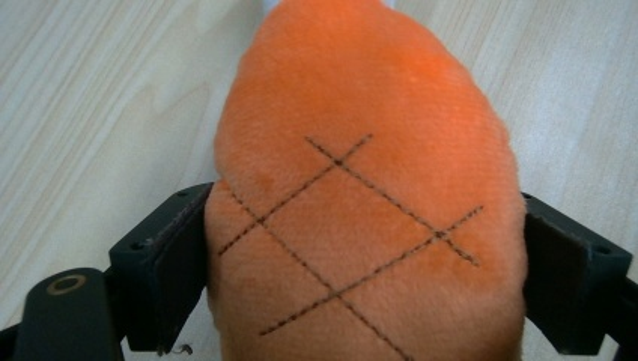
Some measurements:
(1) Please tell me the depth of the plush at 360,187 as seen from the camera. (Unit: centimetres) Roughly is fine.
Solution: around 6 centimeters
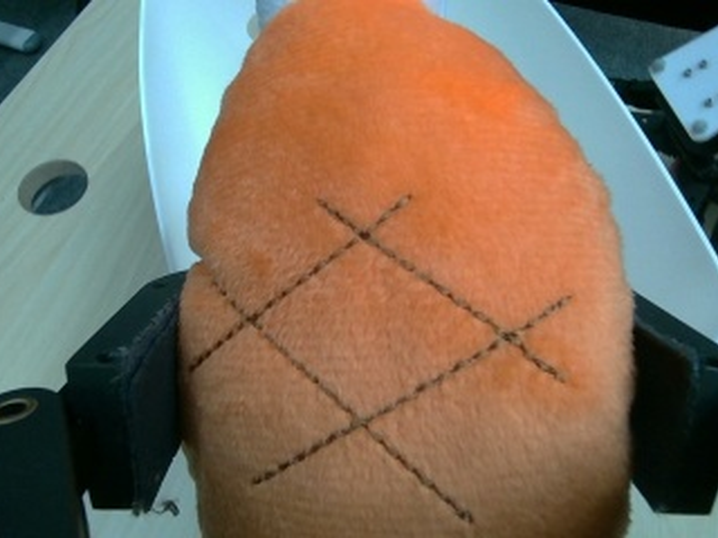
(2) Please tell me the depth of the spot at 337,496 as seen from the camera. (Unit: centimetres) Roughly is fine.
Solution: around 6 centimeters
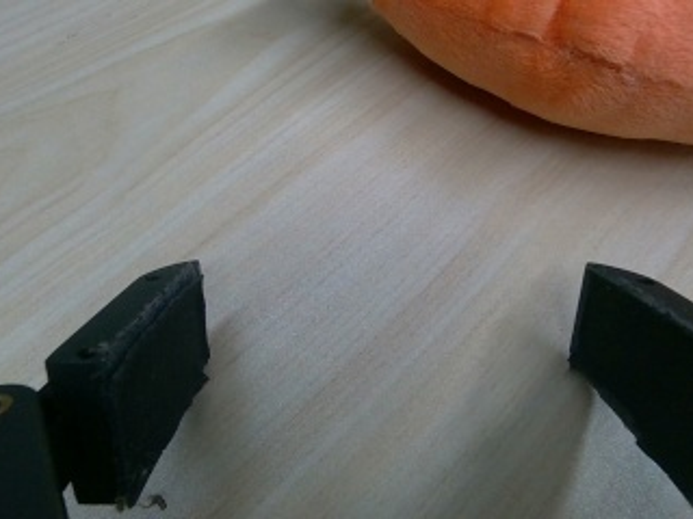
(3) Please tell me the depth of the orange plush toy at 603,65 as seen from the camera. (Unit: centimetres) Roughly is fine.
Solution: around 10 centimeters
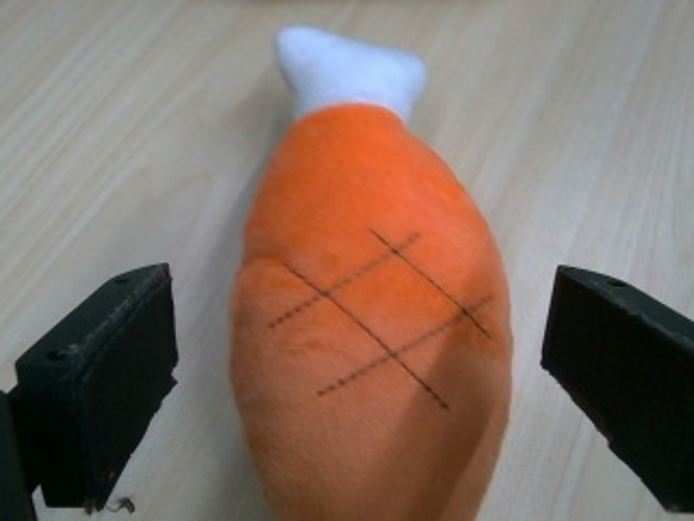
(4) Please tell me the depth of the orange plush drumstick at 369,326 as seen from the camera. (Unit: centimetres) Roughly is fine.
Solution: around 11 centimeters
